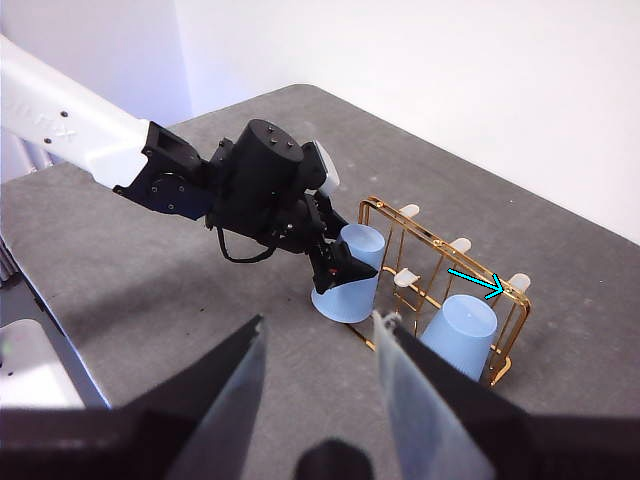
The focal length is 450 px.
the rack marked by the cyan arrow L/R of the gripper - Right.
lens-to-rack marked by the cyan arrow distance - 18.0 in.
